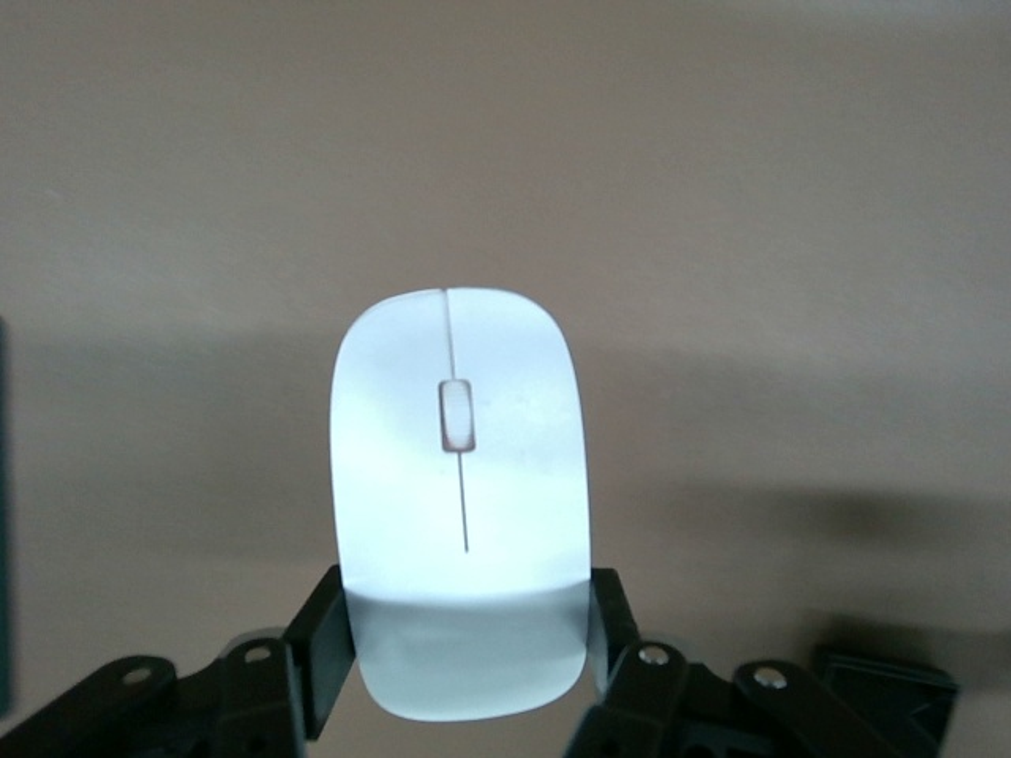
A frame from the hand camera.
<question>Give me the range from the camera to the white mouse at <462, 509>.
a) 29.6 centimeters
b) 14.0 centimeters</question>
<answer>b</answer>
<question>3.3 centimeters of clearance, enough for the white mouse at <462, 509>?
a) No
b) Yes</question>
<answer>a</answer>
